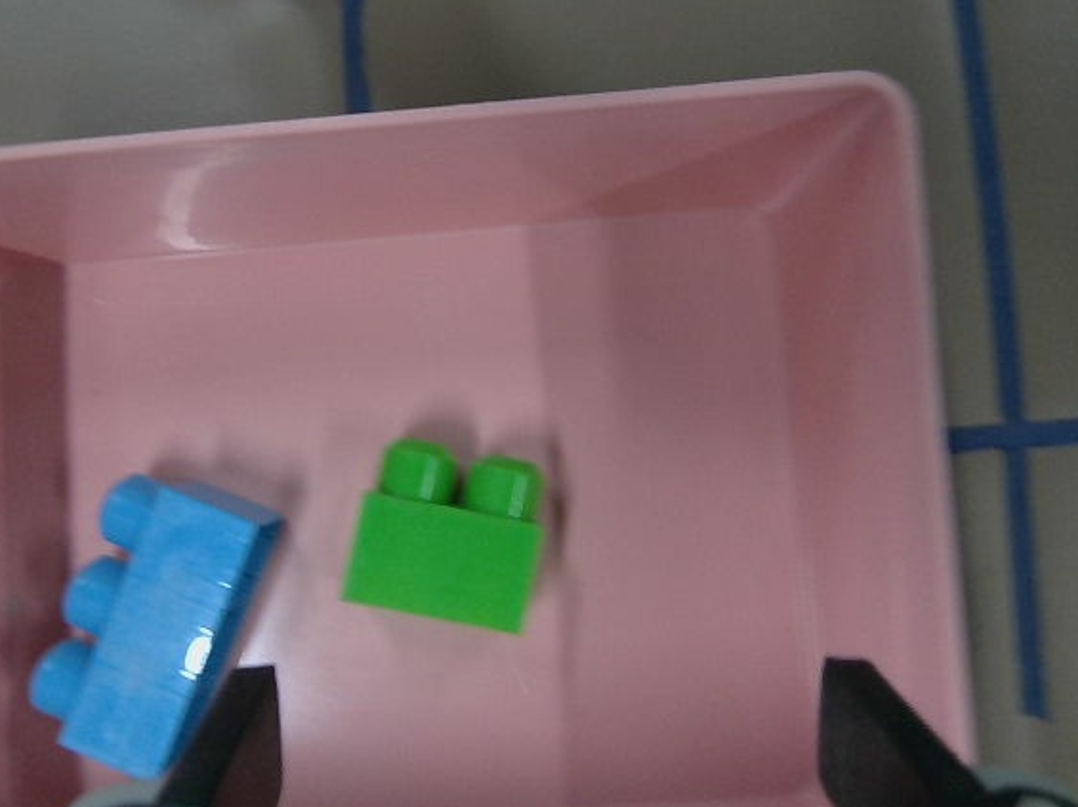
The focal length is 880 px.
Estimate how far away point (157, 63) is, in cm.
35.0
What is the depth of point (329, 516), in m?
0.337
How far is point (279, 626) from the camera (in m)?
0.335
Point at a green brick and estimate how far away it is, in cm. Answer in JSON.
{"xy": [443, 558], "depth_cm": 30.1}
